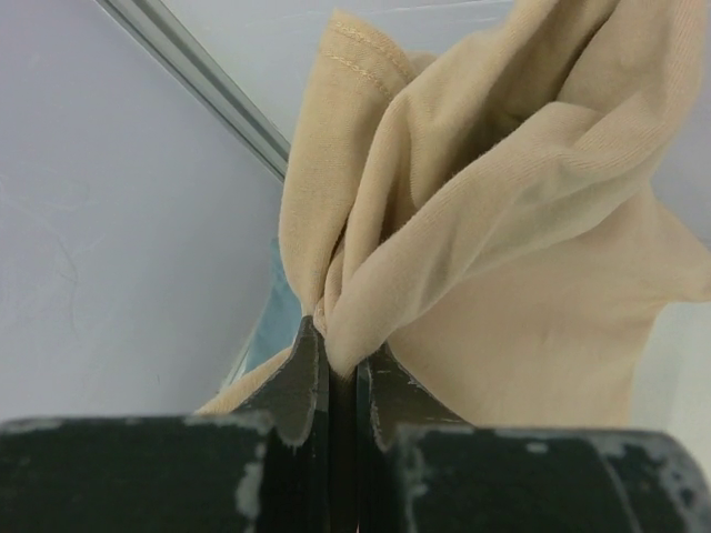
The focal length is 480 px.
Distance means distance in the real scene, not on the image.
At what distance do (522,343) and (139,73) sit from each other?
16.29 inches

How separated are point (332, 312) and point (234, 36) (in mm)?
360

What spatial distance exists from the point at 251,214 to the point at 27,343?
0.263 meters

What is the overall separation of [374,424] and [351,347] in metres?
0.038

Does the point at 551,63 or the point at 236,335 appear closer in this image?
the point at 551,63

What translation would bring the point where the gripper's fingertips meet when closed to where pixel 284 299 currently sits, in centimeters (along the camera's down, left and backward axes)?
(1.5, 7.0, -34.6)

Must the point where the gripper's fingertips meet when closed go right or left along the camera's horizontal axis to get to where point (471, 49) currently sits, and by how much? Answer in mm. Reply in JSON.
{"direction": "right", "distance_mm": 33}

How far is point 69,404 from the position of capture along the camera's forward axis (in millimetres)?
455

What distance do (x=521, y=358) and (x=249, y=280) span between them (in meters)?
0.464

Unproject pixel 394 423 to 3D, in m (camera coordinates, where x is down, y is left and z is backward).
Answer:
(0.023, -0.006, -0.071)

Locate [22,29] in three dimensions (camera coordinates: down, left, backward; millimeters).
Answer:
(-176, 247, -354)

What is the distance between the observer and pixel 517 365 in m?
0.176

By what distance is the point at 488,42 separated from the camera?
12.5 cm

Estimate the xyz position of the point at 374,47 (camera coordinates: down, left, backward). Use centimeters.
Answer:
(-5.6, -0.5, -12.3)

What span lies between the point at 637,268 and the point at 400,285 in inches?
4.92

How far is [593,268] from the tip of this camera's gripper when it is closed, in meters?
0.095

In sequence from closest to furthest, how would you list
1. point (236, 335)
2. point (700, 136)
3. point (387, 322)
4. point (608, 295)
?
1. point (387, 322)
2. point (608, 295)
3. point (700, 136)
4. point (236, 335)

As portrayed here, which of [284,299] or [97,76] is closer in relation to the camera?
[97,76]

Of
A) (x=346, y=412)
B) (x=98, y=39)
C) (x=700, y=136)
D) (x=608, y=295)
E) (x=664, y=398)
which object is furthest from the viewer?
(x=98, y=39)

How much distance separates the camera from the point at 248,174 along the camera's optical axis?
55.8cm

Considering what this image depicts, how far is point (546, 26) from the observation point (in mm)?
128

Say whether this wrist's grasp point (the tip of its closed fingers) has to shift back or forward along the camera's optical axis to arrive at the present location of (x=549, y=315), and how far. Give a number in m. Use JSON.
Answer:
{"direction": "forward", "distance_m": 0.028}

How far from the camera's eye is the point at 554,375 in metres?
0.187

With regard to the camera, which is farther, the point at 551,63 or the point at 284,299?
the point at 284,299

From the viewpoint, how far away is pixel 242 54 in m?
0.421

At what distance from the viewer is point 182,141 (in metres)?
0.482

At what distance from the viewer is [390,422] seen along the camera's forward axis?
0.071m
